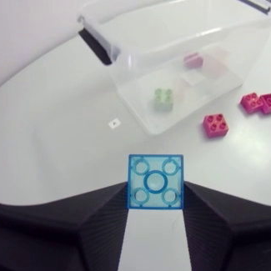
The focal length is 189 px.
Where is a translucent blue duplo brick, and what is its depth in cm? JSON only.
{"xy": [155, 183], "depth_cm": 10.3}
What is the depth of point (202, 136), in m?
0.297
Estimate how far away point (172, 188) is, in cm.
10.2
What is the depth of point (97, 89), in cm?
36.3
